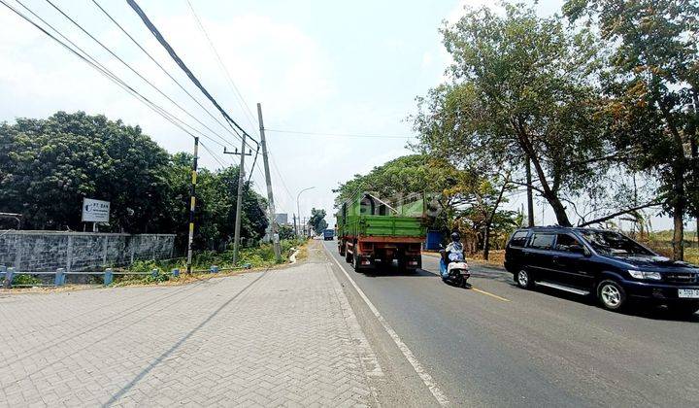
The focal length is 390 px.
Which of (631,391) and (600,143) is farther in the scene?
(600,143)

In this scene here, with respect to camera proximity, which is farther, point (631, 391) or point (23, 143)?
point (23, 143)

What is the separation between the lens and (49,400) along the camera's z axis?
12.1 feet

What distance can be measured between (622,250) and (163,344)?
30.8 ft

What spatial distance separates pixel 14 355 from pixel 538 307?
8900 millimetres

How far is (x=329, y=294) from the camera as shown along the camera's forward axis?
32.0ft

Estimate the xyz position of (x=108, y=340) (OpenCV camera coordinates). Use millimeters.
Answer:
(-3661, 2070, 5844)

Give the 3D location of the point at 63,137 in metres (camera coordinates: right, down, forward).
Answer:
(-14.42, -3.35, 19.42)

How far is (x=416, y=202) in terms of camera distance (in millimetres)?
20797

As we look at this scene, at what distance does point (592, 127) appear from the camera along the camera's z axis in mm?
13312

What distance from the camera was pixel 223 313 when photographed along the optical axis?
780 centimetres

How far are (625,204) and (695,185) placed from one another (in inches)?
174

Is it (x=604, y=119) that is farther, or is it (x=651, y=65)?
(x=604, y=119)

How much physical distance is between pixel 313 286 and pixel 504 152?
10.2m

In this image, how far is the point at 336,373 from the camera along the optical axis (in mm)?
4266

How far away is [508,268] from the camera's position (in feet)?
38.5

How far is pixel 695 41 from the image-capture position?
10078mm

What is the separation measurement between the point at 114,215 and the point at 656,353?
2485cm

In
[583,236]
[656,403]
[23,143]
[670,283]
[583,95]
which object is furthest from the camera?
[23,143]

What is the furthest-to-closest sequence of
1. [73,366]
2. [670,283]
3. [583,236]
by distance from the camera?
[583,236] > [670,283] > [73,366]

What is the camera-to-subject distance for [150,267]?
19.9 m

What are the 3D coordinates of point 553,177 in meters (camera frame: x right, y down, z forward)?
(8.06, -1.05, 15.18)

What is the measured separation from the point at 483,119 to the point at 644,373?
1124 centimetres
